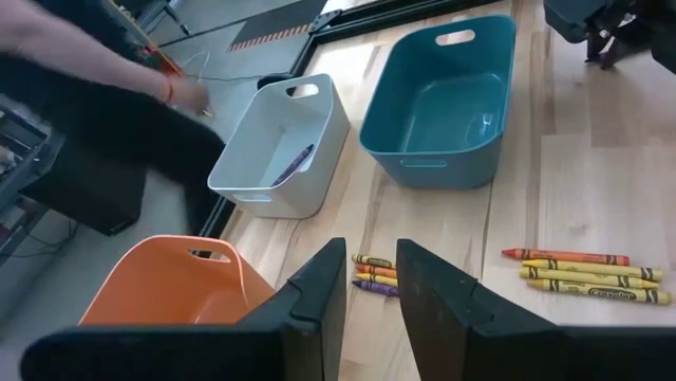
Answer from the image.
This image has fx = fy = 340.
An arm moving in from the image's right side grabs the first object it reaches horizontally. Which is it, the yellow crayon at [651, 274] or the purple crayon at [367, 287]?
A. the purple crayon B. the yellow crayon
B. the yellow crayon

In the image, which direction should the purple crayon at [367, 287] be nudged to increase its distance from the yellow crayon at [651, 274], left or right?
A. left B. right
A. left

